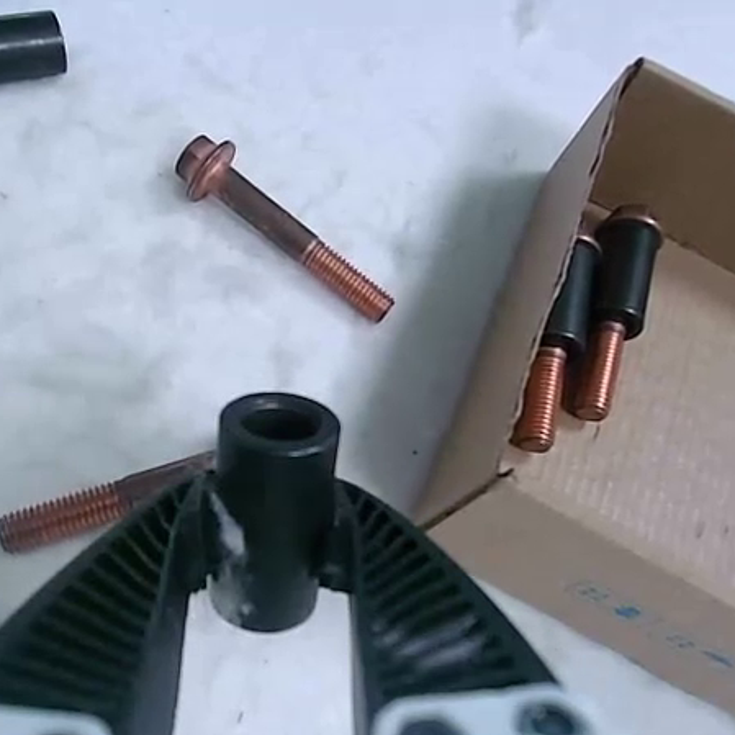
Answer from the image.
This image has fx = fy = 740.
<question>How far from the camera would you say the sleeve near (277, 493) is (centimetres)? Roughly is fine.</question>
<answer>12</answer>
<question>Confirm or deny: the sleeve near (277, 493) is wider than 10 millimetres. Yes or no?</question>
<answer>Yes</answer>
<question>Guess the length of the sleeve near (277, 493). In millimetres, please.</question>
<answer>42</answer>
